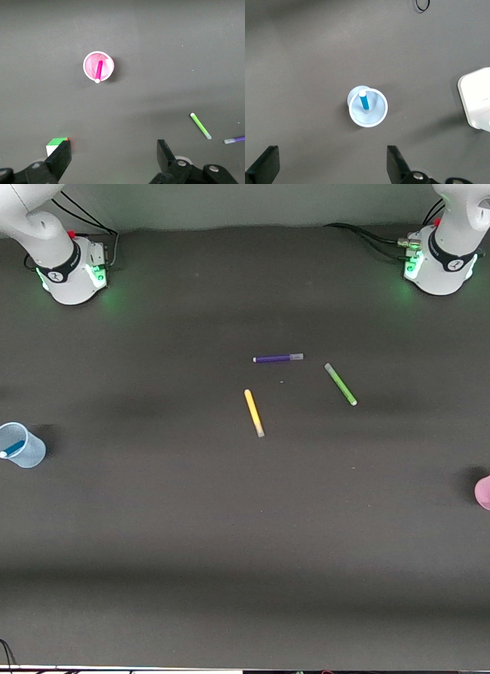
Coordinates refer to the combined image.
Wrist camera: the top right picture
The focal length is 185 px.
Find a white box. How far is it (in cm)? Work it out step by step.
Position in the image: (478, 97)
Opposite edges: (475, 71), (475, 128)
Size in pixels = 128 − 71 = 57 px
Real size ≈ 16.6 cm
Depth = focal length × real size ÷ size in pixels = 185 × 16.6 ÷ 57 = 53.9 cm
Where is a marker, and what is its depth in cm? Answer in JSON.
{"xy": [363, 101], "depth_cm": 43.3}
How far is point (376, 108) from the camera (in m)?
0.493
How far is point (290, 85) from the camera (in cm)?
50.0
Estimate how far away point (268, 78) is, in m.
0.494
